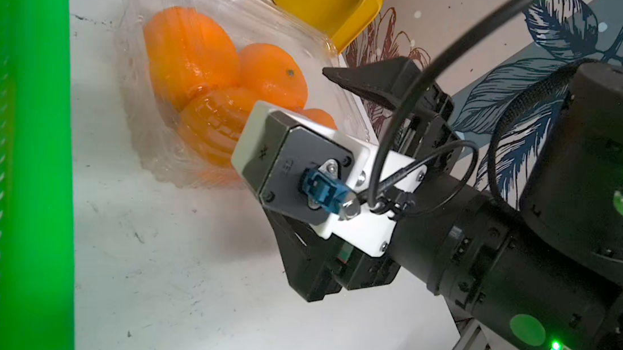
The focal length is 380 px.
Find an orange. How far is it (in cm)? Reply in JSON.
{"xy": [190, 47], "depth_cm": 27.8}
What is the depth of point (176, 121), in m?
0.268
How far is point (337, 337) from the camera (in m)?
0.360
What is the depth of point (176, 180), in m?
0.292
